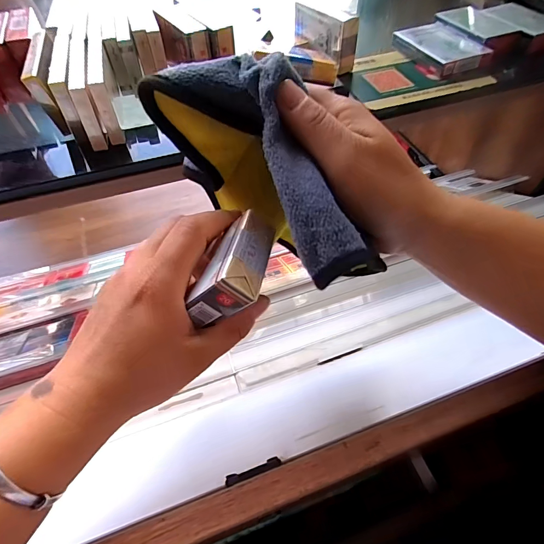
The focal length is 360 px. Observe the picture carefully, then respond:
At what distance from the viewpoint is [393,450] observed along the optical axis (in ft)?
0.69

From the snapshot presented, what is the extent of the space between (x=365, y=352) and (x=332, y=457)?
14.4cm

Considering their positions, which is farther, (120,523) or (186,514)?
(120,523)

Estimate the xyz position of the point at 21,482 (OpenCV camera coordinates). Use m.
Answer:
(-0.111, 0.093, 0.159)

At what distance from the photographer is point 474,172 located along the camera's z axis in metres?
0.73

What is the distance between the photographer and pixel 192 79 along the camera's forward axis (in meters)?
0.19

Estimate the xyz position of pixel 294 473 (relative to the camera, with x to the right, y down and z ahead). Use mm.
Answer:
(13, 113, 202)

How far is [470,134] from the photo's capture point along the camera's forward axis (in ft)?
2.38

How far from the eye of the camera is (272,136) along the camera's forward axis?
0.18m

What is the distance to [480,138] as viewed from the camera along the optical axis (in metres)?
0.71

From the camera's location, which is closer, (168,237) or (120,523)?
(168,237)

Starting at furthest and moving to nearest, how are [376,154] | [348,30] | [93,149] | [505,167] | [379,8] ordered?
[379,8] → [505,167] → [348,30] → [93,149] → [376,154]

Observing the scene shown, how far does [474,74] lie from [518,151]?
294 mm

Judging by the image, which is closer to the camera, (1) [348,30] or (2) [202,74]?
(2) [202,74]

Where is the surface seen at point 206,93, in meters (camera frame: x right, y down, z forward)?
(-0.035, -0.097, 0.196)

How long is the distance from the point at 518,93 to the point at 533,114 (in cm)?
4.6

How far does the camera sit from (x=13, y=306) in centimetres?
56.6

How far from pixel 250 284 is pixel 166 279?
4.4 centimetres

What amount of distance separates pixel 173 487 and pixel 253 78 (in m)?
0.27

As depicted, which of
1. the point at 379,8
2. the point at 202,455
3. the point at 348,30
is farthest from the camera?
the point at 379,8

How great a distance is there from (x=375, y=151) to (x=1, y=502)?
0.768 feet

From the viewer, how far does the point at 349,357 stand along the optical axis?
335 mm

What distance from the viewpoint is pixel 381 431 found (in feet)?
0.71
